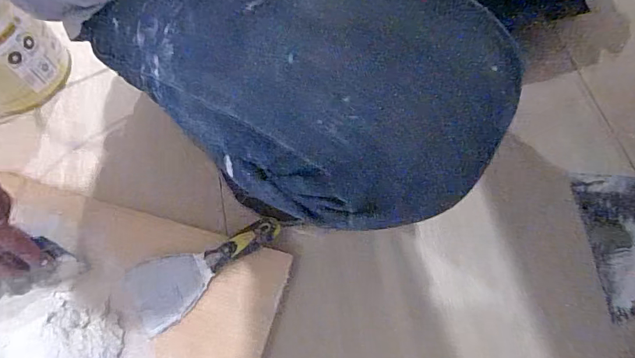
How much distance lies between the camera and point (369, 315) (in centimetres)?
52.6

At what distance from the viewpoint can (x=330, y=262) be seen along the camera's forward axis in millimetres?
544

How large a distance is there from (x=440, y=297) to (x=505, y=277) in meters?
0.09

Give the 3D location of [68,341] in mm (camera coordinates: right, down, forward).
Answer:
(-280, 182, 460)

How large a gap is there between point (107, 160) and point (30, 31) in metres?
0.20

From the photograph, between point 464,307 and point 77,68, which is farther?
point 77,68

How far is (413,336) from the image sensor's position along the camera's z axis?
0.52 m

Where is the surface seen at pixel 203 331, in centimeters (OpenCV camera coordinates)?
(-13.9, 18.5, 49.6)

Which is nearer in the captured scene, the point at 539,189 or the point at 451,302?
the point at 451,302

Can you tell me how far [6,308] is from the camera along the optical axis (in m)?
0.50

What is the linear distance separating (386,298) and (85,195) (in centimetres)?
44.3

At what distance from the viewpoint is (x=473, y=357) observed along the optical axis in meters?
0.51

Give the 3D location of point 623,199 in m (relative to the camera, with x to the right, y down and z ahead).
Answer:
(0.293, 0.019, 0.391)

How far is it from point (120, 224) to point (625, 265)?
0.58 m

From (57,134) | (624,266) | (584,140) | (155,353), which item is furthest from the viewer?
(57,134)

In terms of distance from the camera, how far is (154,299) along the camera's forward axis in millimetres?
514

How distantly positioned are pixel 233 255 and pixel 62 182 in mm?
292

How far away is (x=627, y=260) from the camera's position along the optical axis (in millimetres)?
375

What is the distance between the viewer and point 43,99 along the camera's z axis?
0.64m

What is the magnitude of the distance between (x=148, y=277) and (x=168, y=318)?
2.42 inches

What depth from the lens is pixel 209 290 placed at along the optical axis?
1.677 feet

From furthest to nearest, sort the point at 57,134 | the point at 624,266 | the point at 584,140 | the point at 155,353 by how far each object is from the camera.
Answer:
the point at 57,134, the point at 584,140, the point at 155,353, the point at 624,266
